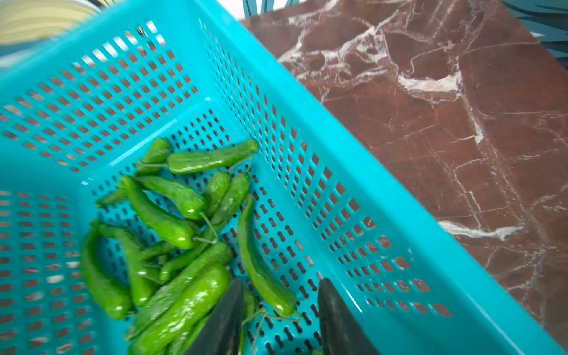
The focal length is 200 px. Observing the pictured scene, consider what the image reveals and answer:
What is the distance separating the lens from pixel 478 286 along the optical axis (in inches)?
2.93

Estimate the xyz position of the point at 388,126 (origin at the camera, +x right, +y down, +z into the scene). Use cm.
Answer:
(11.9, -4.9, 21.6)

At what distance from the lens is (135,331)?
153 millimetres

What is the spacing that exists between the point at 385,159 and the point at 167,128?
0.26 metres

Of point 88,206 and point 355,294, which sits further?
point 88,206

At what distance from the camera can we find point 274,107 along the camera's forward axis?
0.14 m

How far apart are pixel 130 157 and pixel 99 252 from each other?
0.10m

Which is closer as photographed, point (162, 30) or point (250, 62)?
point (250, 62)

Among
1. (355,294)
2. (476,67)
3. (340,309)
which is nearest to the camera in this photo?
(340,309)

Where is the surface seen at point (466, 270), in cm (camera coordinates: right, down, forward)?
(7.2, 3.4, 7.6)

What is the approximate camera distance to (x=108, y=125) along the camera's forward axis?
0.22 m

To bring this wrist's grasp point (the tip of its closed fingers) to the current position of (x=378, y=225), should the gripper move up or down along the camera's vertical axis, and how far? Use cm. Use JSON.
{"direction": "up", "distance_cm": 2.8}

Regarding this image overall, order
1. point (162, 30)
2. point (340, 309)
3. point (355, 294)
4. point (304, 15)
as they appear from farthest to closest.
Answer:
point (304, 15), point (162, 30), point (355, 294), point (340, 309)

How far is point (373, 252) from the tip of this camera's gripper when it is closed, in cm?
5.9

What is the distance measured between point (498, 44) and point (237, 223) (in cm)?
35.3

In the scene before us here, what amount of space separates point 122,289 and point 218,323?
0.17 meters

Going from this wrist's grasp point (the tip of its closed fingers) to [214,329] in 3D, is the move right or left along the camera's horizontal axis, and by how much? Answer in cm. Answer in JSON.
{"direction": "left", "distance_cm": 2.1}

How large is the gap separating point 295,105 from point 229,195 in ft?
0.37

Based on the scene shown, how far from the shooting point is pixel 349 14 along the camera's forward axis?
28.7 cm

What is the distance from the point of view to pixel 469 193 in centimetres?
18.1

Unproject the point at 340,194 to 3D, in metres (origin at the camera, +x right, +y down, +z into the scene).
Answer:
(0.036, 0.011, 0.116)

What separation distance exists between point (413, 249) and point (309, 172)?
7.3 cm

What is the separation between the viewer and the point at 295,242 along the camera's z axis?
18.6 centimetres

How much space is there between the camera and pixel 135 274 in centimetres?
17.2

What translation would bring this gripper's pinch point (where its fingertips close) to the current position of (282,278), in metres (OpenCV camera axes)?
(0.002, 0.036, 0.083)

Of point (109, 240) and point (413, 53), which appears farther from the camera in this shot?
point (413, 53)

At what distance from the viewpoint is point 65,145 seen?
0.695 feet
